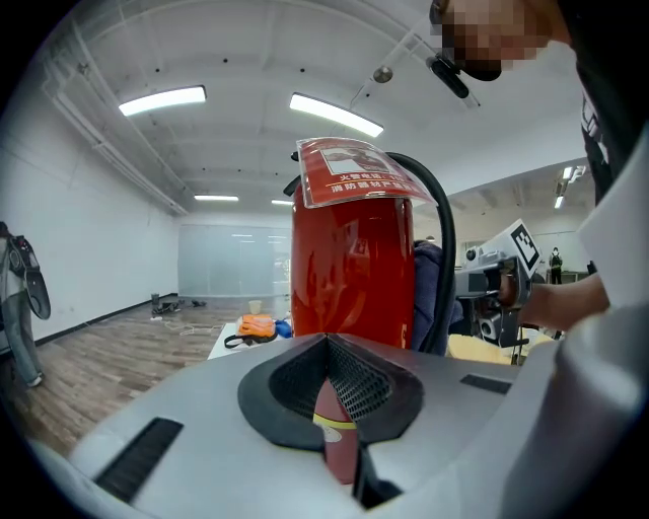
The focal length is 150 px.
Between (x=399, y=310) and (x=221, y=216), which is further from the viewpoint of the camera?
(x=221, y=216)

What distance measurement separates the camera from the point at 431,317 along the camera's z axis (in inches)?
5.25

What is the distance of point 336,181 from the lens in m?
0.115

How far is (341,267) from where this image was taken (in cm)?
13.2

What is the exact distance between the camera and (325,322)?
0.134 m

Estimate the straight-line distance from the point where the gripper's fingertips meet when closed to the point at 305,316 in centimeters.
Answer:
4.2

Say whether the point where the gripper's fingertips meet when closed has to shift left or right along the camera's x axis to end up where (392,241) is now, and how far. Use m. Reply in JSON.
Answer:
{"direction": "right", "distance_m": 0.052}

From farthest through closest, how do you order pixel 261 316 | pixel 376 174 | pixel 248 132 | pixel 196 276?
pixel 196 276, pixel 248 132, pixel 261 316, pixel 376 174

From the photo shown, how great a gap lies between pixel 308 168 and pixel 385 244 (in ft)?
0.314

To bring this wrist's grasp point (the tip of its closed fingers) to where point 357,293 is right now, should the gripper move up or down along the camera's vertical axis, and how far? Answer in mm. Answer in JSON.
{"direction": "up", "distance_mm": 23}

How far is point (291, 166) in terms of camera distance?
3.771m

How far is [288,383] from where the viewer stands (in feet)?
0.217

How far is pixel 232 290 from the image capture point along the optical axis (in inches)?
171.58

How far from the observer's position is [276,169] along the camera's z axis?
386.2cm

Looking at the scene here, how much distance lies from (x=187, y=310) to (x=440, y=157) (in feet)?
20.222

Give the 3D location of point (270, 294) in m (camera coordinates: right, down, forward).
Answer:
(-1.811, 1.167, 4.796)

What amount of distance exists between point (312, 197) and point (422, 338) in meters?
0.168

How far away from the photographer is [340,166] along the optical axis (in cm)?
12.2

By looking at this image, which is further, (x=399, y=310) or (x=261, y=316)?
(x=261, y=316)

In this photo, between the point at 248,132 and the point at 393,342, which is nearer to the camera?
the point at 393,342

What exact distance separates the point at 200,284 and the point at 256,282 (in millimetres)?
1787

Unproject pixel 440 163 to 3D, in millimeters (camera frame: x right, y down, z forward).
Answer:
(2199, -1827, 2249)

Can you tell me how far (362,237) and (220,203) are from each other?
5835mm

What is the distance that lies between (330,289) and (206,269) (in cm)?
541.1

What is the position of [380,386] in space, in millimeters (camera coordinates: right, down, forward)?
(26, 62, 59)

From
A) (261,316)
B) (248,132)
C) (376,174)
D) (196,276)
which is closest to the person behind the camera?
(376,174)

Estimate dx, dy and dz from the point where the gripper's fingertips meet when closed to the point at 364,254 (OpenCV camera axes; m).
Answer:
(0.026, -0.057, 0.020)
